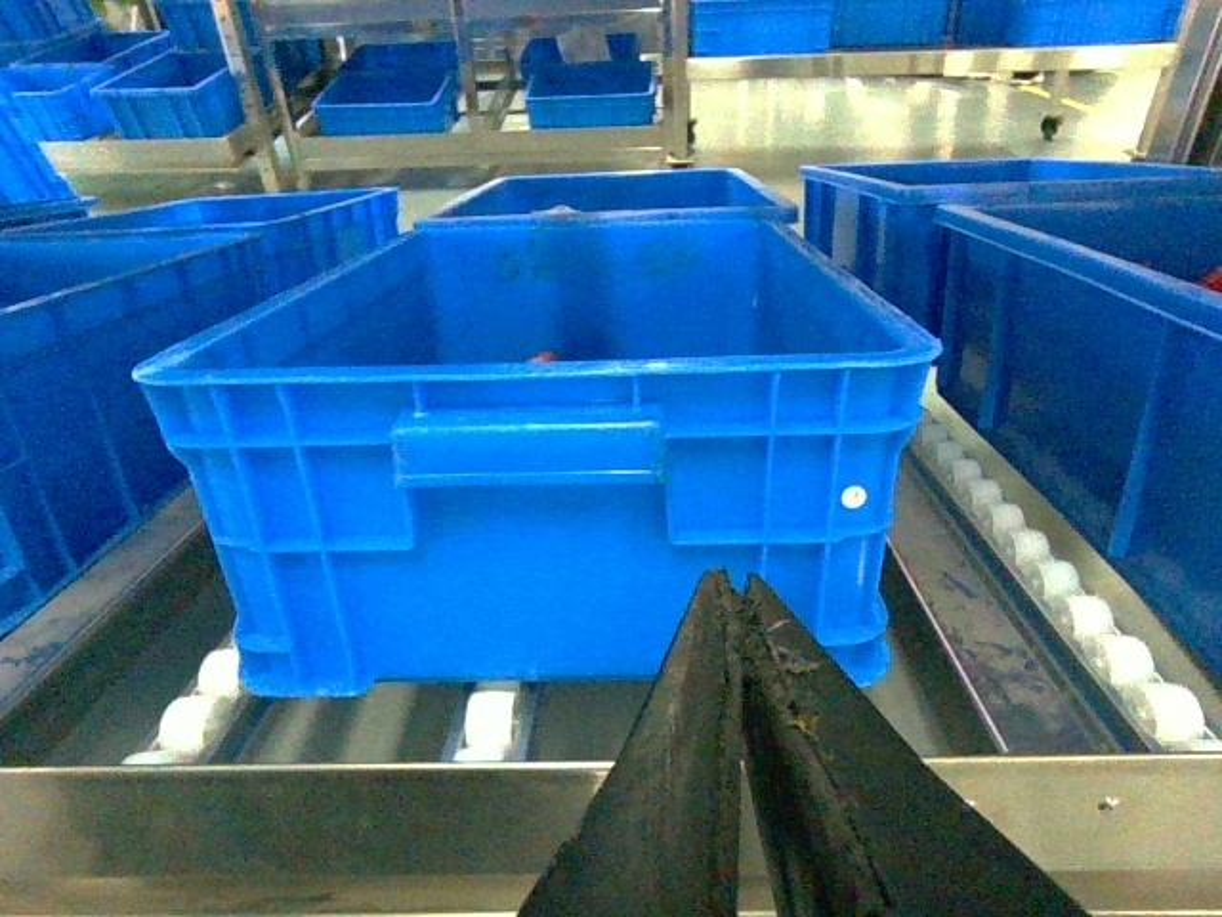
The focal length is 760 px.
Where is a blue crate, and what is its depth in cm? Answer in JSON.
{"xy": [434, 505], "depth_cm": 31.1}
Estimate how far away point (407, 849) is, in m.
0.31
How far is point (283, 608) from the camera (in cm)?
33.4
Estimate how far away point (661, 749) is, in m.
0.07
